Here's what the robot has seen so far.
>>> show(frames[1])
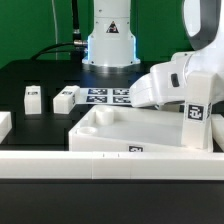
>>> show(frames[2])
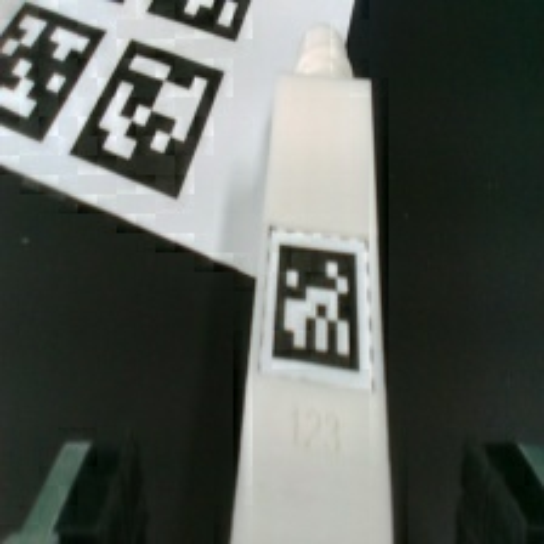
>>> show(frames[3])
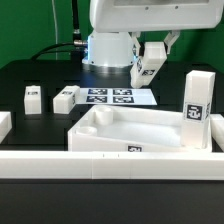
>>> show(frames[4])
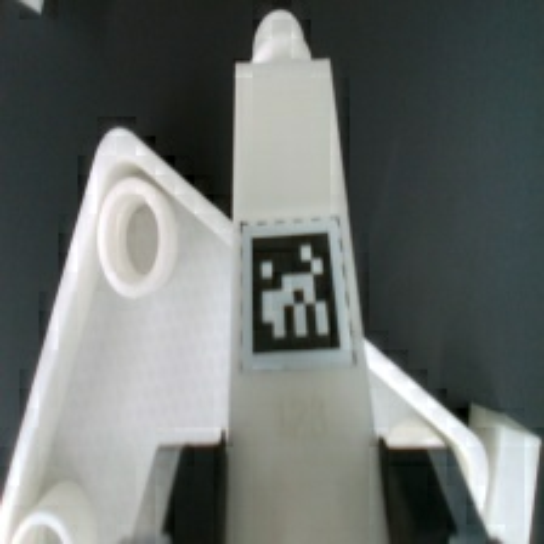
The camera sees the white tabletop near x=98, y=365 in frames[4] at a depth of 211 mm.
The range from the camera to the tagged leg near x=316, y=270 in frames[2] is 96 mm.
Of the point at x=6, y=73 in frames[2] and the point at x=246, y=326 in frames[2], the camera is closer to the point at x=246, y=326 in frames[2].
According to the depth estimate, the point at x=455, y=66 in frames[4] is 217 mm from the camera.
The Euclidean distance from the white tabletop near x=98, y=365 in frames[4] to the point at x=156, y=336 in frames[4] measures 33 mm.
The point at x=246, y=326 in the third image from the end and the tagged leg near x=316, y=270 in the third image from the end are 37 mm apart.
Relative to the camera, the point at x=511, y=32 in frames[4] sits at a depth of 217 mm.
